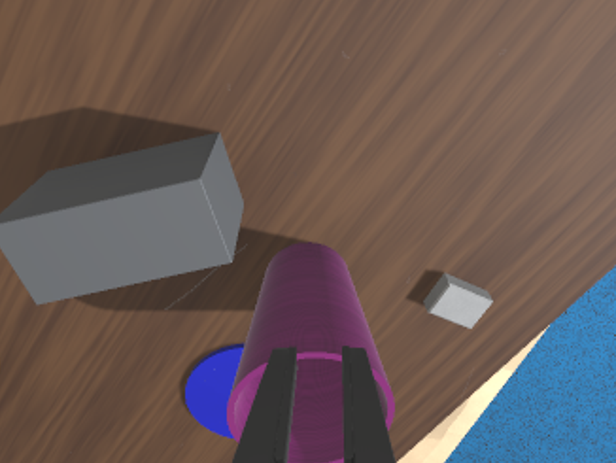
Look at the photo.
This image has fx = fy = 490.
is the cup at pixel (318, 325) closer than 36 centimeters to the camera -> Yep.
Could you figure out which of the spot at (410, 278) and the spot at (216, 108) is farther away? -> spot at (410, 278)
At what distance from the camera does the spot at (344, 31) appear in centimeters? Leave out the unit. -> 22.7
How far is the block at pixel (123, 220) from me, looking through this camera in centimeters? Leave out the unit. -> 20.9
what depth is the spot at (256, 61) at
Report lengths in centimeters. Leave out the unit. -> 23.3
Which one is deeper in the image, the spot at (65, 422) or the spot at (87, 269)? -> spot at (65, 422)
